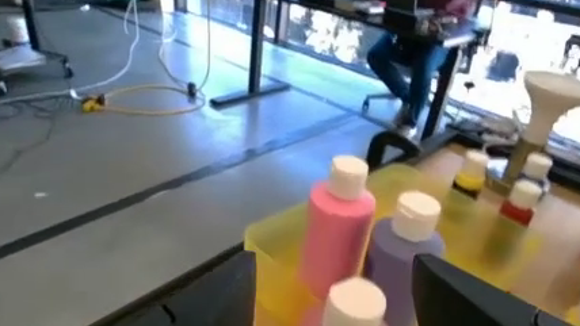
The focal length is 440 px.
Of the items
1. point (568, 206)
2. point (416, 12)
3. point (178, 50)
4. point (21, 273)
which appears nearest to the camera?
point (568, 206)

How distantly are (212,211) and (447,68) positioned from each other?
138.6 centimetres

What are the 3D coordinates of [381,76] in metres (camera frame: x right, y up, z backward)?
(0.584, 0.549, -2.843)

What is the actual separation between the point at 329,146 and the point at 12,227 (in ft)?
5.54

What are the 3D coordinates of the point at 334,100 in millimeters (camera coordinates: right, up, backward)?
(333, 465, -3355)

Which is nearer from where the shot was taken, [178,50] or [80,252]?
[80,252]

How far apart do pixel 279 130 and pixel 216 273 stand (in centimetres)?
271.7

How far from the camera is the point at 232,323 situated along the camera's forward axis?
79 millimetres

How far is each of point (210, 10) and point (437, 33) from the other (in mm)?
3329

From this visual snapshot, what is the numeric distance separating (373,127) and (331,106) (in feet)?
1.33

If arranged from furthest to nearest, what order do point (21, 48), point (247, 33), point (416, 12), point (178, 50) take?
point (247, 33), point (178, 50), point (21, 48), point (416, 12)

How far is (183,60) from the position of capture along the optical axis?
3732 millimetres

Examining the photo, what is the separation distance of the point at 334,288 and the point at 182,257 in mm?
1547

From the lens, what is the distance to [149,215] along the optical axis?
185.2 centimetres

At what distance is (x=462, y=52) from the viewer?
7.570 ft

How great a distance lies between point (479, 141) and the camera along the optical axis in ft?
2.53

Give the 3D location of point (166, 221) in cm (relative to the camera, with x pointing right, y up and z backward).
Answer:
(-52.2, -24.7, -183.9)

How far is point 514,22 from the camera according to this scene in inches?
123.29

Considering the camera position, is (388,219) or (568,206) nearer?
(388,219)

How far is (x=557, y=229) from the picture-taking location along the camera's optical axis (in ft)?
1.91

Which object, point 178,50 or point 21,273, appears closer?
point 21,273

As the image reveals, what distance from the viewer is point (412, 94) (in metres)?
2.72

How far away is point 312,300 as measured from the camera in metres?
0.34
